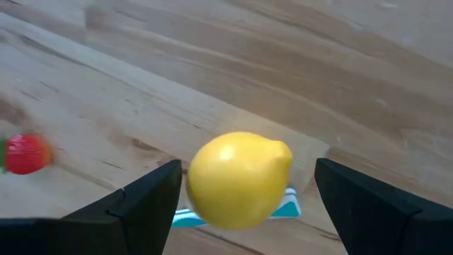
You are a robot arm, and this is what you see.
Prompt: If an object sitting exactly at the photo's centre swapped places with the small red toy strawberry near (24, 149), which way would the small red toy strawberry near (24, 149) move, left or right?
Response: right

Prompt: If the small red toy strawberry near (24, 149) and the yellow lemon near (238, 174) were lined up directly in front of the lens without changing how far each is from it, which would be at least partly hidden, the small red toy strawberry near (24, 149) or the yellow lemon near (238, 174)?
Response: the small red toy strawberry

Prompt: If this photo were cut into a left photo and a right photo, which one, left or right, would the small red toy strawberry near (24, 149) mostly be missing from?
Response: right

